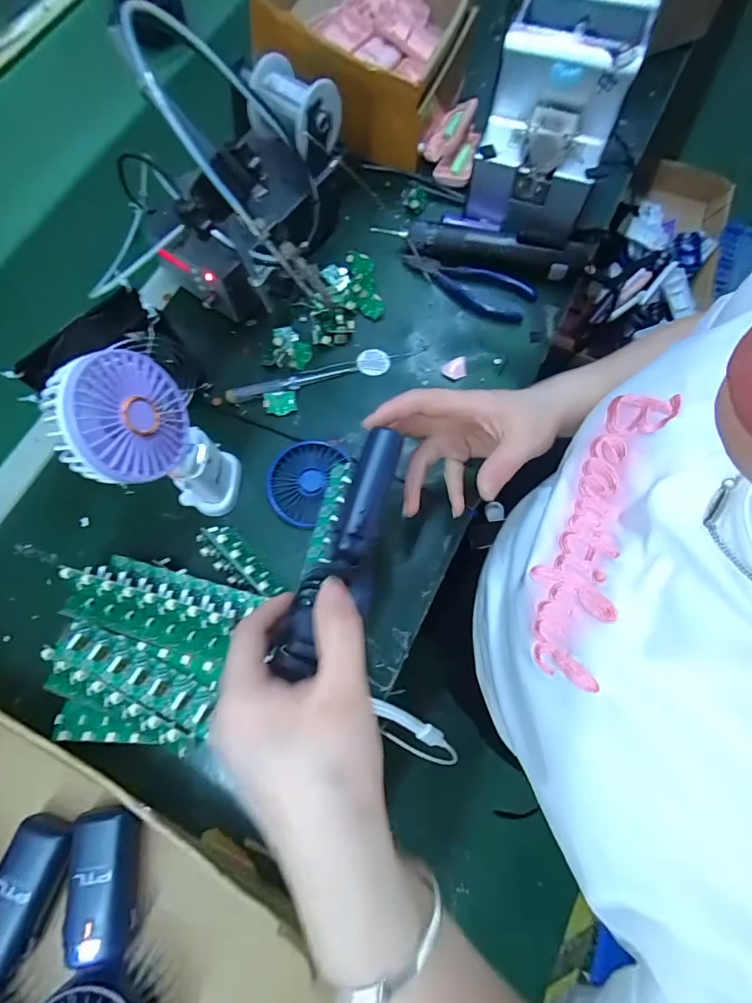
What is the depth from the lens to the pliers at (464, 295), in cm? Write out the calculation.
Edges: (403, 257), (535, 299)
Physical size across the line of sight ≈ 15.9 cm
Size in the image = √((535 − 403)² + (299 − 257)²) = 139 px
Focal length ≈ 440 px
Distance = focal length × physical size / size in the image = 440 × 15.9 / 139 = 50.3 cm
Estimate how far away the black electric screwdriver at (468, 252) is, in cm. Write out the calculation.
Edges: (371, 232), (589, 262)
Physical size across the line of sight ≈ 25.0 cm
Size in the image = √((589 − 371)² + (262 − 232)²) = 220 px
Distance = focal length × physical size / size in the image = 440 × 25.0 / 220 = 50.0 cm
